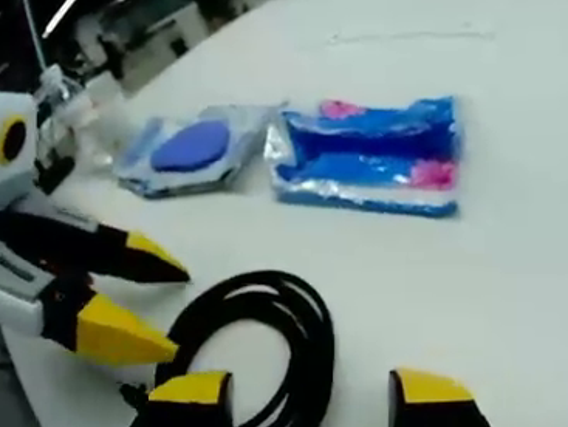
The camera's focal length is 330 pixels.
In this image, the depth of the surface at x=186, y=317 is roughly 177 millimetres.
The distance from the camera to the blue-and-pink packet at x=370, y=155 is 208 millimetres.
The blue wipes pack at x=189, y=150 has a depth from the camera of 318 millimetres.
